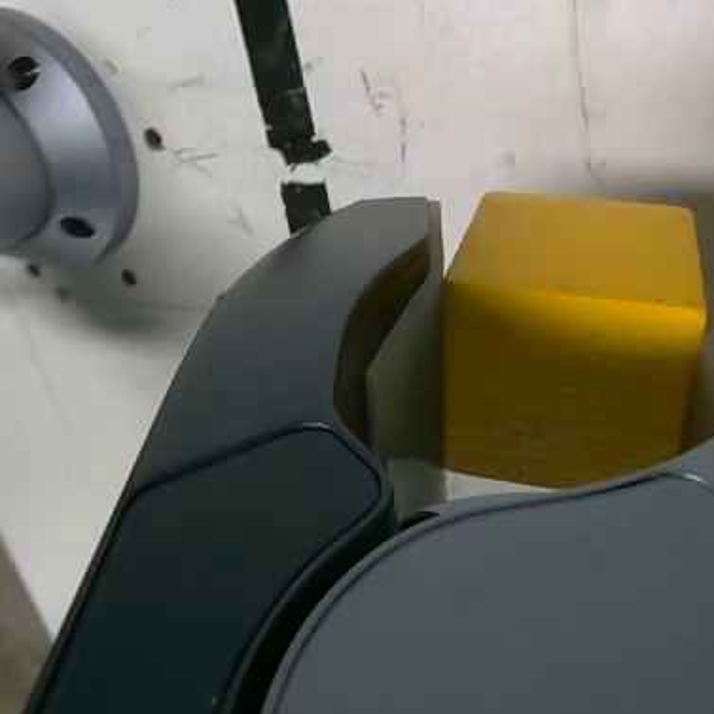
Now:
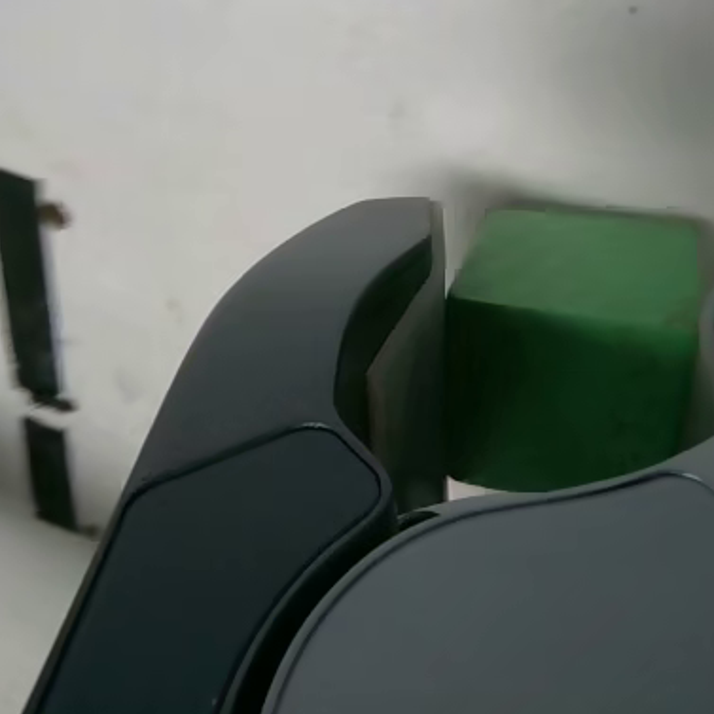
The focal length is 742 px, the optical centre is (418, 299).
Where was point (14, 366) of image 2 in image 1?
[265, 128]
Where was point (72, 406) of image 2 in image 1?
[326, 146]
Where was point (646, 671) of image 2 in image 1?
on the gripper
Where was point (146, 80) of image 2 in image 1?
out of view
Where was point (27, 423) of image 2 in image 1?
[286, 191]
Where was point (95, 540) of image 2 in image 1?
hidden
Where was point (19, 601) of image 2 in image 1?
hidden
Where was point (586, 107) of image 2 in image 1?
out of view
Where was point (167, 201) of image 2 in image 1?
out of view
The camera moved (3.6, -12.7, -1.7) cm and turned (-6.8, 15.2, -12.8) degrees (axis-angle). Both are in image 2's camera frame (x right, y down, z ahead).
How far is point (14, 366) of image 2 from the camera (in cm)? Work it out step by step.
In image 1: (265, 128)
Lens distortion: small
Without the rotation = (265, 128) rotated by (6.8, -15.2, 12.8) degrees = (93, -46)
Disparity in y = -46 - 366 = -412 px
Pixels from centre = -46 - 299 = -345 px
Depth = (focal length * move down - pixels from centre * move ahead) / disparity = (742 * (-12.7) - (-345) * (-1.7)) / (-412) = (-9423.4 - 586.5) / (-412) = -10009.9 / (-412) = 24.3 cm
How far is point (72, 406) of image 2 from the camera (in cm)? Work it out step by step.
In image 1: (326, 146)
Lens distortion: small
Without the rotation = (326, 146) rotated by (6.8, -15.2, 12.8) degrees = (160, -4)
Disparity in y = -4 - 406 = -410 px
Pixels from centre = -4 - 299 = -303 px
Depth = (focal length * move down - pixels from centre * move ahead) / disparity = (742 * (-12.7) - (-303) * (-1.7)) / (-410) = (-9423.4 - 515.1) / (-410) = -9938.5 / (-410) = 24.2 cm
